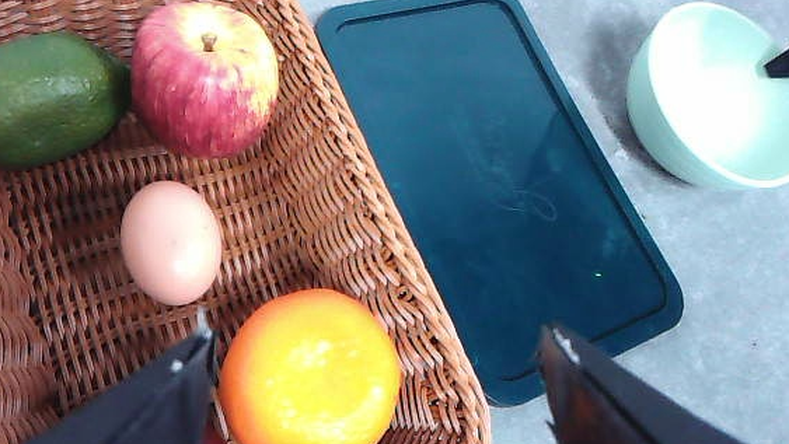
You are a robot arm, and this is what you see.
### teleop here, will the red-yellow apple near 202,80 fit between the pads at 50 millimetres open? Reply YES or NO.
NO

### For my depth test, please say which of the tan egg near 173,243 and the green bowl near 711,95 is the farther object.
green bowl

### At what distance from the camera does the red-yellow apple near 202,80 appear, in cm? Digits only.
28.9

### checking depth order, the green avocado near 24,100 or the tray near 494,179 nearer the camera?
green avocado

